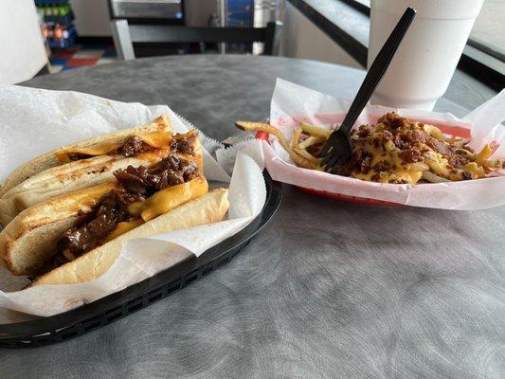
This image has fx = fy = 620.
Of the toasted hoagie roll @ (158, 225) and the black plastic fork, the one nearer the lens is the toasted hoagie roll.
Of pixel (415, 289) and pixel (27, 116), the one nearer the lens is pixel (415, 289).
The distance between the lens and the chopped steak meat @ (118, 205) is 41.5 centimeters.
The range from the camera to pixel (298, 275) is 40.8 centimeters.
